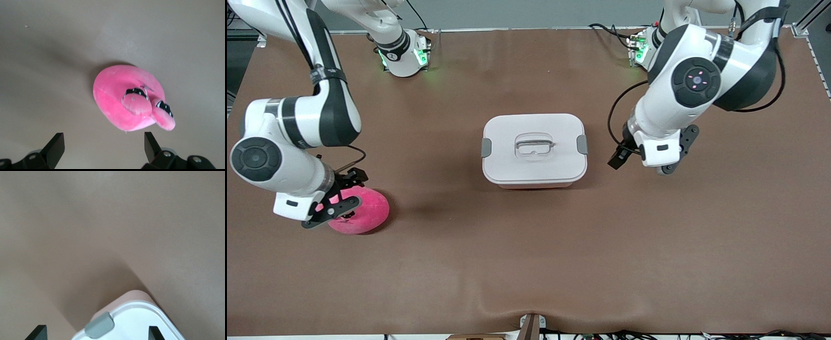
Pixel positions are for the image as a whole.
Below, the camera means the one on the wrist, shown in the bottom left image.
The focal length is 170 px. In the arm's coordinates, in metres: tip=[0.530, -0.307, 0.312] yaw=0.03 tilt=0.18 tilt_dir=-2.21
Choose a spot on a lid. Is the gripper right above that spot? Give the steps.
Lid: pixel (143, 339)
Going straight down, the gripper lands at: (117, 266)
Gap right in the picture ≈ 0.058 m
Gap up in the picture ≈ -0.119 m
Picture right, in the arm's axes = (cos(yaw), sin(yaw)) = (cos(0.03), sin(0.03)) = (1.000, 0.030)
Picture up, in the arm's axes = (-sin(yaw), cos(yaw)) = (-0.030, 1.000)
Move = gap right × picture right + gap up × picture up = 0.058 × (1.000, 0.030) + (-0.119) × (-0.030, 1.000) = (0.062, -0.117) m
Goal = tip + move = (0.530, -0.307) + (0.062, -0.117) = (0.592, -0.424) m
Length of the move = √(0.062² + (-0.117)²) = 0.132 m
Lined up (within 0.02 m)? 0.132 ≥ 0.02, so no
